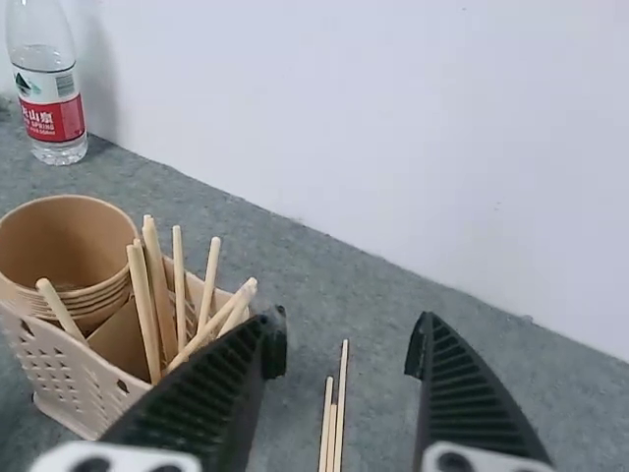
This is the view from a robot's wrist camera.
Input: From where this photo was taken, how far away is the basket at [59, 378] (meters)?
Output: about 0.295 metres
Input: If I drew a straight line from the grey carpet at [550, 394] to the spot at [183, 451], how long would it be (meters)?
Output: about 0.476 metres
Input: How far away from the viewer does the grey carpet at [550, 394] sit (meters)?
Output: about 0.453 metres
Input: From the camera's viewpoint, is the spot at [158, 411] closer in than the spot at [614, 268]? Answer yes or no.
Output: yes
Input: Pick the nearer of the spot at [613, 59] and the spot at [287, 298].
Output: the spot at [613, 59]
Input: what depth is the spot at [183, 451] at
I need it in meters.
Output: about 0.079 metres
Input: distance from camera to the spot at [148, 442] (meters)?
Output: about 0.079 metres
